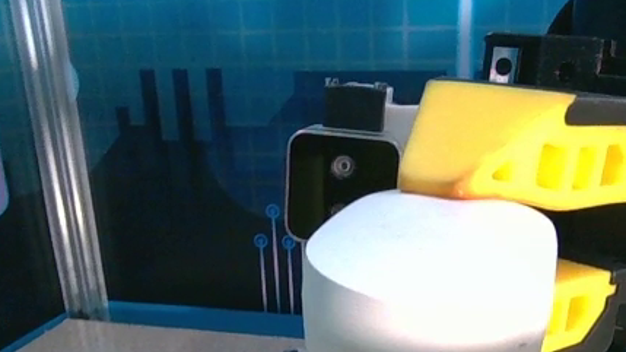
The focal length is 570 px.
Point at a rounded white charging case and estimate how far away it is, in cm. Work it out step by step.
Position in the image: (426, 289)
Opposite edges: (302, 300), (546, 326)
Span in the image = sqrt((546 - 302)^2 + (326 - 300)^2) = 245 px
True span ≈ 3.7 cm
Depth = focal length * true span / span in the image = 570 * 3.7 / 245 = 8.6 cm
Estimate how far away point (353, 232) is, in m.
0.090
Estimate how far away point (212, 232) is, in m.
0.724
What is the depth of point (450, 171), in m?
0.109
